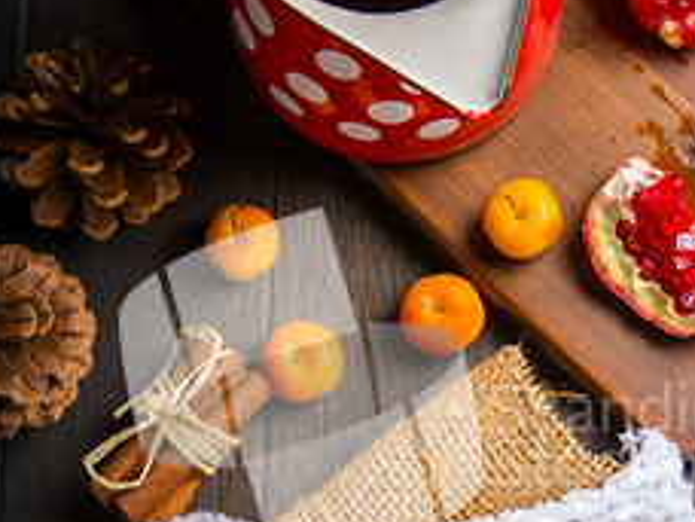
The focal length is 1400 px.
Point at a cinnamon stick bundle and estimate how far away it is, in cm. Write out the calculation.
Location: (169, 462)
Opposite edges: (120, 514), (245, 364)
Apparent size = √((245 - 120)² + (514 - 364)²) = 195 px
Actual size ≈ 5.4 cm
Distance from the camera = focal length × actual size / apparent size = 1400 × 5.4 / 195 = 38.8 cm
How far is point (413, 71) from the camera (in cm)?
33.2
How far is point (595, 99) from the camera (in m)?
0.40
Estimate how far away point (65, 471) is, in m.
0.40
